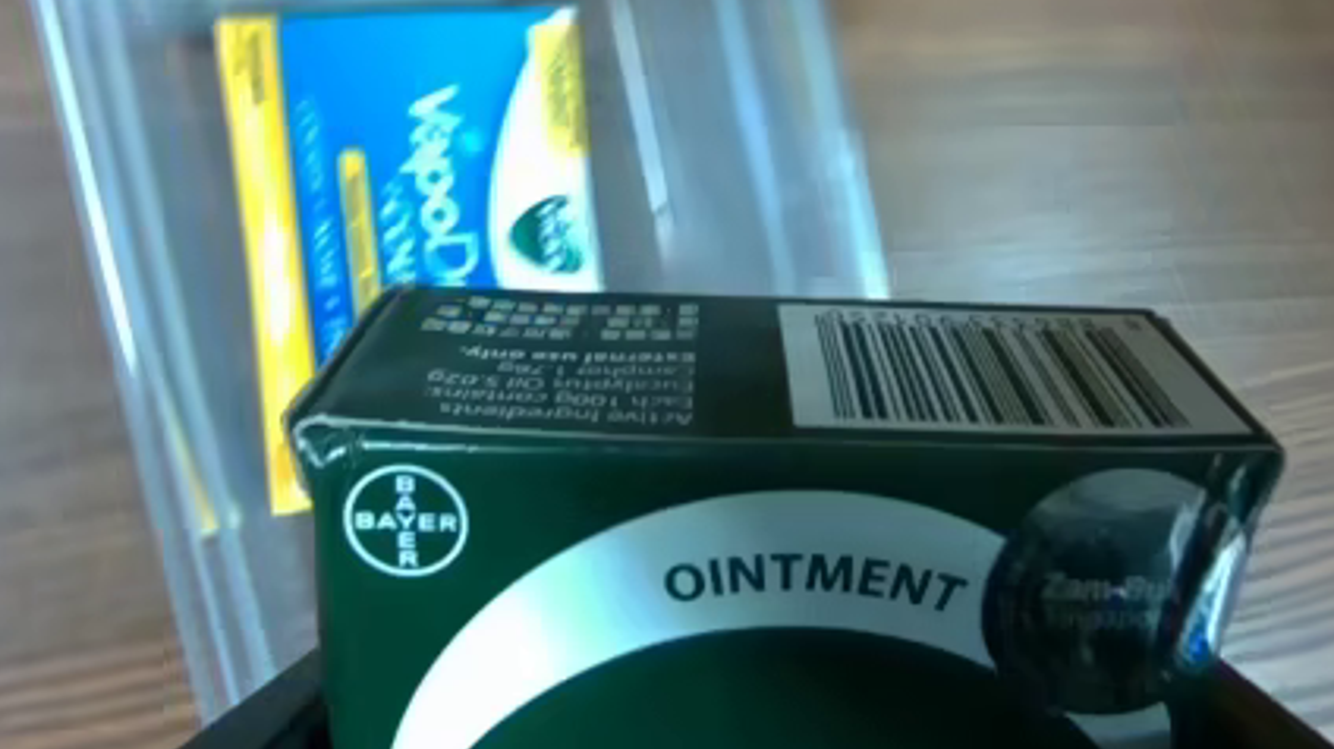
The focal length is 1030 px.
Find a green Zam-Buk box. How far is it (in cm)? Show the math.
Pixel: (778, 561)
Opposite edges: (319, 572), (1238, 572)
Apparent size = 1238 - 319 = 919 px
Real size ≈ 5.8 cm
Depth = focal length × real size / apparent size = 1030 × 5.8 / 919 = 6.5 cm
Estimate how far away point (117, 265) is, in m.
0.24
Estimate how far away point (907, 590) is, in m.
0.06
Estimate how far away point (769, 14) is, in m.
0.31
